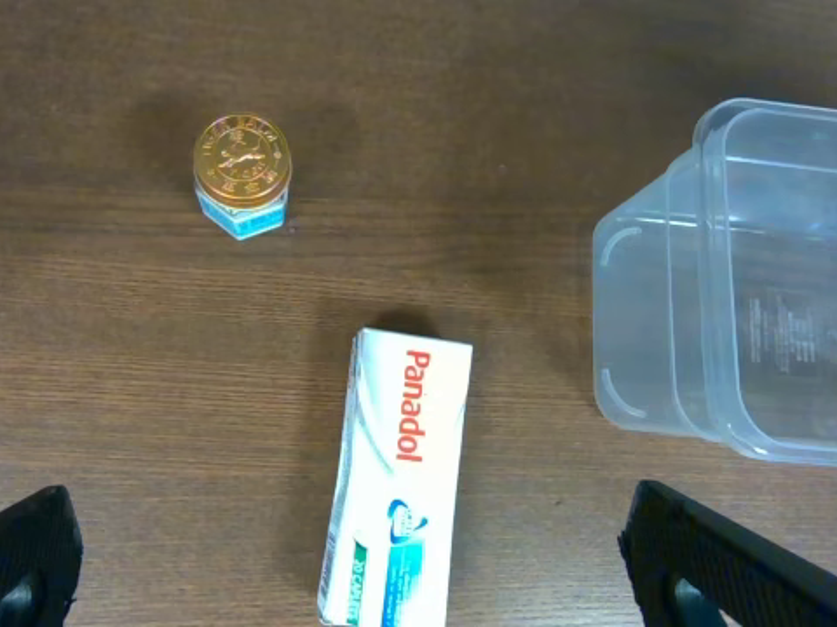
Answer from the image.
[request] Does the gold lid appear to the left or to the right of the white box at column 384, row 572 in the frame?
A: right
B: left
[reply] B
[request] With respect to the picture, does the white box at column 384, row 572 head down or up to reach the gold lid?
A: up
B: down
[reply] A
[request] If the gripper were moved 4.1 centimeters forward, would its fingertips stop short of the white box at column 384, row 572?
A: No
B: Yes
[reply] B
